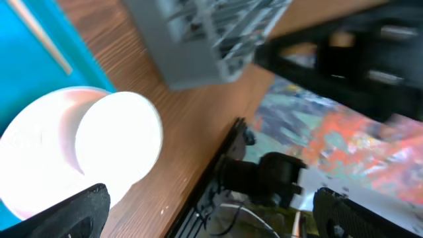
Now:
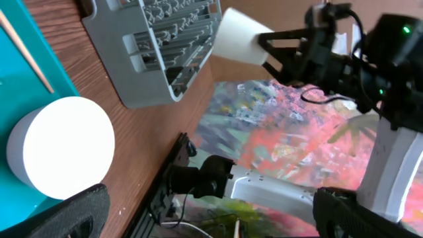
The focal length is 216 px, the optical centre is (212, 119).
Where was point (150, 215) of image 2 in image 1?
[197, 215]
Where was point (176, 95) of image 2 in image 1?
[232, 73]
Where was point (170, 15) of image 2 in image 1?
out of view
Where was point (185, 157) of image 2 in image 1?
[241, 146]
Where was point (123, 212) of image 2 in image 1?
[165, 211]
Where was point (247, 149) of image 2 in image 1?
[316, 136]
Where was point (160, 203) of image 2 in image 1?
[209, 203]
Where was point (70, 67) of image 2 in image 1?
[95, 38]
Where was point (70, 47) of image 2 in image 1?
[95, 12]
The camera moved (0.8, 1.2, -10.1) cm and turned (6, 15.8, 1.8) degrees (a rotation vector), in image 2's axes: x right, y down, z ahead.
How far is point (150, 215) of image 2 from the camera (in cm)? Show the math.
Same point in image 1: (197, 215)
Lens distortion: small
Corrected for the turn = (197, 215) rotated by (-6, -15.8, -1.8) degrees = (135, 252)
Parallax in y = 252 - 215 = 37 px
Pixels from centre = 252 - 119 = 133 px
Depth = (focal length * move down - pixels from centre * move ahead) / parallax = (216 * 1.2 - 133 * (-10.1)) / 37 = (259.2 - (-1343.3)) / 37 = 1602.5 / 37 = 43.3 cm
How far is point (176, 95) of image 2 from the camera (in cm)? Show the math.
Same point in image 1: (232, 73)
Lens distortion: small
Corrected for the turn = (232, 73) rotated by (-6, -15.8, -1.8) degrees = (171, 96)
Parallax in x = 171 - 176 = -5 px, too small to triangulate
Depth: about 40.0 cm
